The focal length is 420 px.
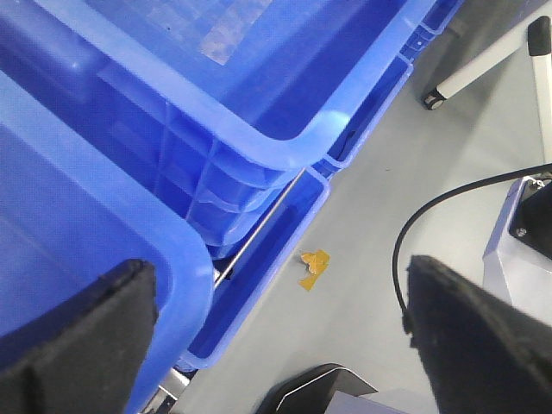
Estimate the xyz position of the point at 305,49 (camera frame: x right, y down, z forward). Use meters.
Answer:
(0.031, -0.149, 0.457)

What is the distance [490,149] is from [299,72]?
4.110ft

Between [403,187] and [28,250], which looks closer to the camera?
[28,250]

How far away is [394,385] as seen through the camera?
3.422ft

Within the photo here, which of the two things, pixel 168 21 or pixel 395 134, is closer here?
pixel 168 21

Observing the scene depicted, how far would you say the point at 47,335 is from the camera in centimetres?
7.2

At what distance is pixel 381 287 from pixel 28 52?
42.64 inches

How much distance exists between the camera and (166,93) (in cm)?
18.4

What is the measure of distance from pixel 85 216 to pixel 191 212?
0.318ft

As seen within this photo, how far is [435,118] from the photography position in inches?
57.93

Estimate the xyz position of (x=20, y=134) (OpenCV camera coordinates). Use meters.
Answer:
(-0.095, -0.020, 0.158)

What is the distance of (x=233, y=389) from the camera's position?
3.142ft

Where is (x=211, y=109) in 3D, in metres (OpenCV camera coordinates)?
(-0.029, -0.035, 0.188)

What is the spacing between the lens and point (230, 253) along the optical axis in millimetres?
330

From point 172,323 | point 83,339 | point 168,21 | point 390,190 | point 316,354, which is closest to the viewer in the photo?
point 83,339

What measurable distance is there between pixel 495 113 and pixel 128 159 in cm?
158.5

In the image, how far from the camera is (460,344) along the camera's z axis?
0.085 meters

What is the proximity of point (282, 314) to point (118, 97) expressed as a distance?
2.978ft

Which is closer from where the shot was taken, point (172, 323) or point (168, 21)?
point (172, 323)

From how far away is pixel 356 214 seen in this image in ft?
4.029

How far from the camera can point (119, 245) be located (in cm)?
18.4

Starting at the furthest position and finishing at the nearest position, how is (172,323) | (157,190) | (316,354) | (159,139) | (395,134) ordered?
(395,134)
(316,354)
(157,190)
(159,139)
(172,323)

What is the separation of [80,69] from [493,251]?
0.373 metres
